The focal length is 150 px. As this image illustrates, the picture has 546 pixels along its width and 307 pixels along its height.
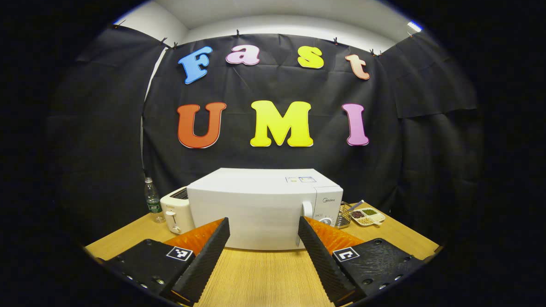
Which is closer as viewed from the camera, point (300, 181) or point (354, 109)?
point (300, 181)

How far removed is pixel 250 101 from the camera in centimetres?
77.1

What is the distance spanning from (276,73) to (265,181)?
742mm

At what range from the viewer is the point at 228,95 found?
2.487 ft

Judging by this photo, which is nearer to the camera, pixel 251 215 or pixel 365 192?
pixel 251 215

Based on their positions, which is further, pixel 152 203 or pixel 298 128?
pixel 298 128

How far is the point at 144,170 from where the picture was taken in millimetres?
637

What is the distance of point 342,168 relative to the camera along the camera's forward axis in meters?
0.768

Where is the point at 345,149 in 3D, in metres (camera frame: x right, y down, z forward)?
(0.409, -0.029, 0.765)

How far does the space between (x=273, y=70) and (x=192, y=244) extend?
961mm

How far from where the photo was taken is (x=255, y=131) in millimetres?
769

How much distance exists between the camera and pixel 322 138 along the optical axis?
2.543ft

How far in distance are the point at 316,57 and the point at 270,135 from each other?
2.366 feet

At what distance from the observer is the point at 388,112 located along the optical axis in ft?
2.541

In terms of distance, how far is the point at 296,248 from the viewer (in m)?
0.348

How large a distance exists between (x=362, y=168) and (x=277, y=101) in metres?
0.662

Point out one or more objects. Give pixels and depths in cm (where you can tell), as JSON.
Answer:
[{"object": "wire basket", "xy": [344, 215]}, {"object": "white toaster", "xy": [176, 213], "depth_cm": 35.0}, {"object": "white microwave", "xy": [256, 207], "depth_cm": 32.3}, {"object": "plastic bottle", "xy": [152, 201], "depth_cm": 39.2}, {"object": "wooden table", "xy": [260, 277]}]

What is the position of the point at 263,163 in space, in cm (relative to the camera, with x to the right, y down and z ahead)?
(-4.9, 5.9, 77.2)
